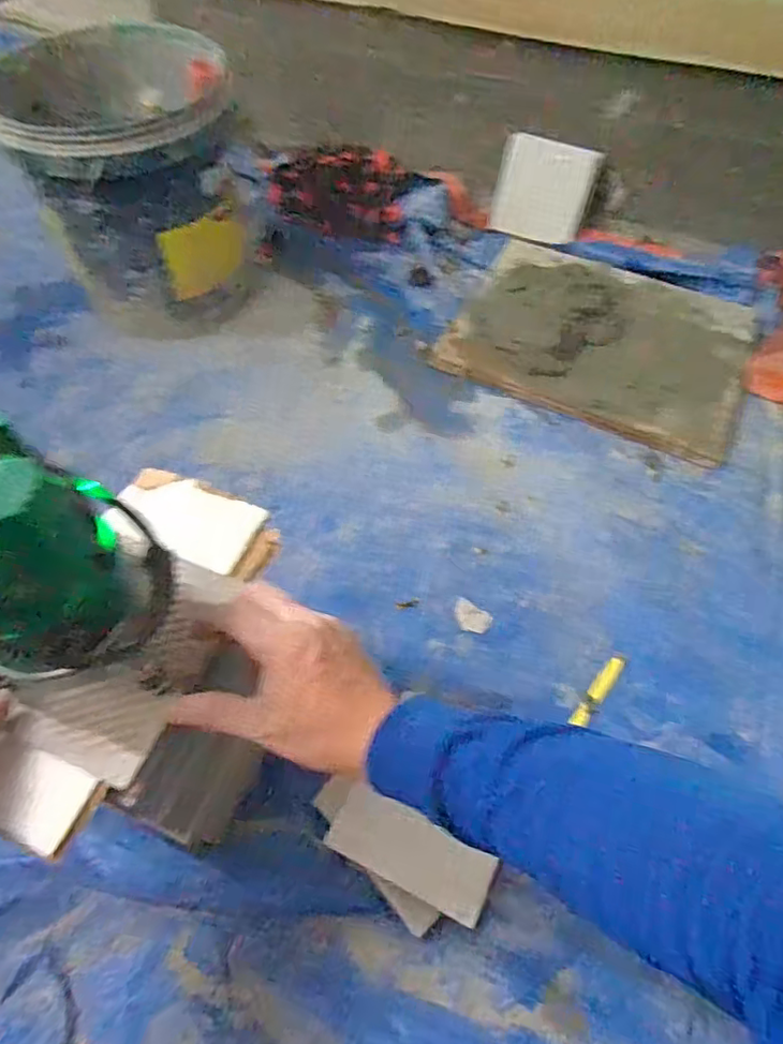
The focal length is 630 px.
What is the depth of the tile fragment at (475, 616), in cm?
73.0
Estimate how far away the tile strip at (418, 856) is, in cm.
58.0
